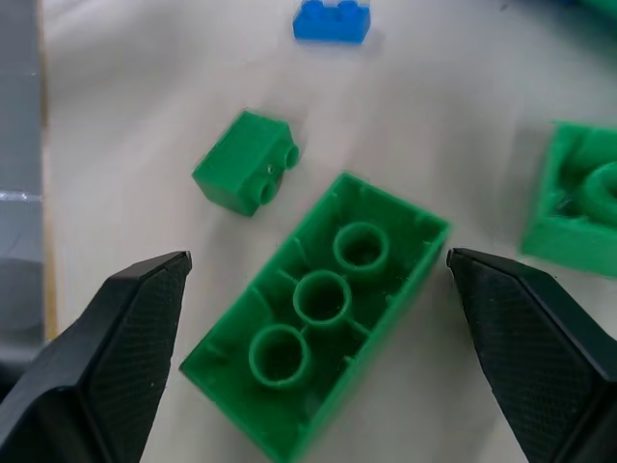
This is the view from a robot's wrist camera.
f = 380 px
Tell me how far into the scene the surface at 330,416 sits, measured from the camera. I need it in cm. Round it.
I'd say 9 cm.

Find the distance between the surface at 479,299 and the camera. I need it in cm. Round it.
Around 8 cm.

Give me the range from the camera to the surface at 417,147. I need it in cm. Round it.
The camera is 13 cm from the surface at 417,147.

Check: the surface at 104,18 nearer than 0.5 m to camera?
yes

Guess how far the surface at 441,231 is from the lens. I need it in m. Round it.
Approximately 0.09 m.

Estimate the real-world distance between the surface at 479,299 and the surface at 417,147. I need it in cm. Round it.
Looks like 6 cm.

